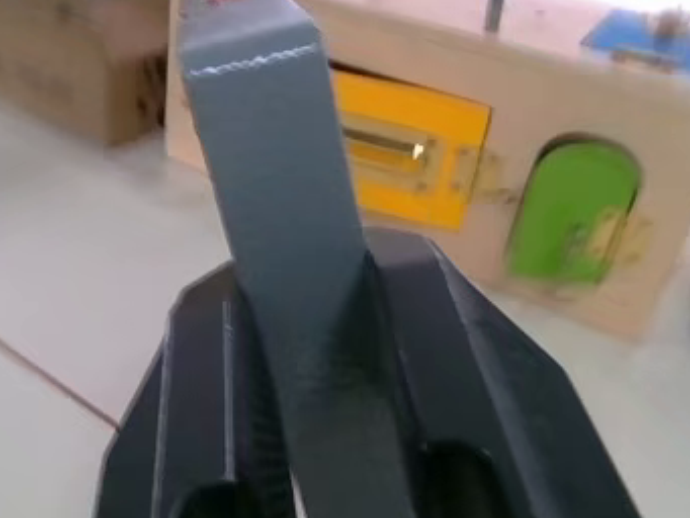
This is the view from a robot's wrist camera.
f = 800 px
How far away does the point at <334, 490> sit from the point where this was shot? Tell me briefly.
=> Close to 9.8 centimetres.
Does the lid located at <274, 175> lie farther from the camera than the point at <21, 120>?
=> no
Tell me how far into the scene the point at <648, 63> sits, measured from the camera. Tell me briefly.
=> Roughly 40.0 centimetres from the viewpoint.
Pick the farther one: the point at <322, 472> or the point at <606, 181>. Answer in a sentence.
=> The point at <606, 181> lies farther out.
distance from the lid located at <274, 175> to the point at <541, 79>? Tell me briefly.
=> Around 33.7 centimetres.
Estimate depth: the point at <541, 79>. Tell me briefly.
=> About 39.6 centimetres from the camera.
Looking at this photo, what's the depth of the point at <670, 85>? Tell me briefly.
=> Somewhere near 38.3 centimetres.
